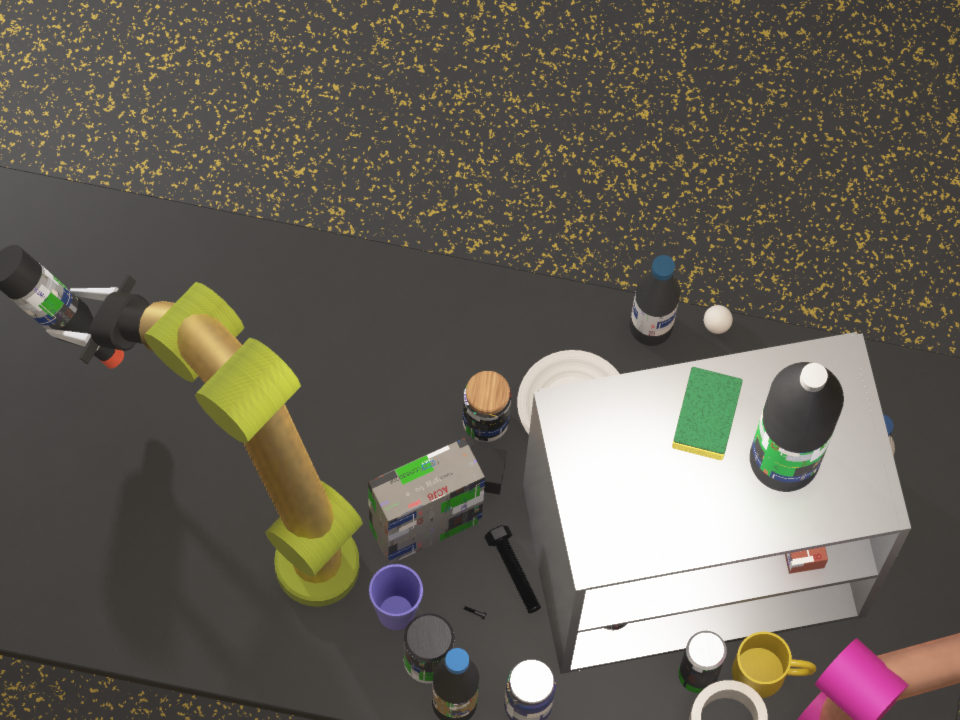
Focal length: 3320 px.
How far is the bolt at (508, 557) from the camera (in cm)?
449.8
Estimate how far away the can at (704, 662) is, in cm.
434.2
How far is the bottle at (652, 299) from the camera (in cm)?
447.8
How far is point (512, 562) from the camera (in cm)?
446.8
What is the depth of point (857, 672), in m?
4.08
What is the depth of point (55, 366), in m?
4.57
